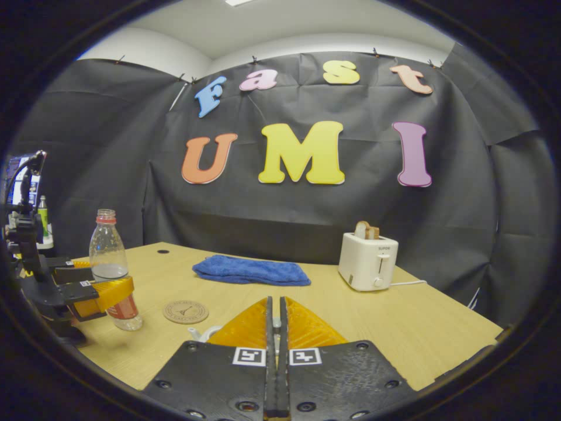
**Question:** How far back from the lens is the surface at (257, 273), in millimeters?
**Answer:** 520 mm.

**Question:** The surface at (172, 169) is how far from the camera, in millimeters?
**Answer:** 849 mm.

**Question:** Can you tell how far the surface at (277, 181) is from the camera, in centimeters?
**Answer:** 72.6 cm.

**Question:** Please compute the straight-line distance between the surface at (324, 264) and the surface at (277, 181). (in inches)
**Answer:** 15.5 in.

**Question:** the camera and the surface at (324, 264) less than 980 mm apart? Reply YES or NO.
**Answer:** YES.

